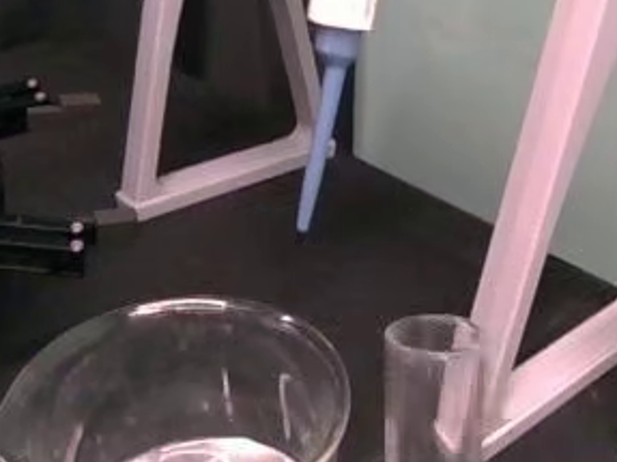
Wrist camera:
> When you look at this photo, can you tell me which of the two, the spot at pixel (252,39) or the spot at pixel (252,312), is positioned farther away from the camera that took it? Answer in a sentence.
Comparing the spot at pixel (252,312) and the spot at pixel (252,39), the more distant object is the spot at pixel (252,39).
> Which one is farther, camera-wise: the spot at pixel (241,291) or the spot at pixel (564,46)? Answer in a sentence.
For the spot at pixel (241,291) versus the spot at pixel (564,46), the deeper object is the spot at pixel (241,291).
> How much farther than the spot at pixel (162,364) is the spot at pixel (196,289) from the camera? No need to be exact. Answer in a sentence.
The depth of the spot at pixel (196,289) minus the depth of the spot at pixel (162,364) comes out to 209 mm.
> What is the depth value of the spot at pixel (5,420)? No need to be exact. Answer in a sentence.
Measured from the camera, the spot at pixel (5,420) is 236 mm away.
> How far are the spot at pixel (5,420) and the spot at pixel (196,289) from each other? No need to be exact. Answer in a sentence.
Between the spot at pixel (5,420) and the spot at pixel (196,289), the distance is 255 mm.
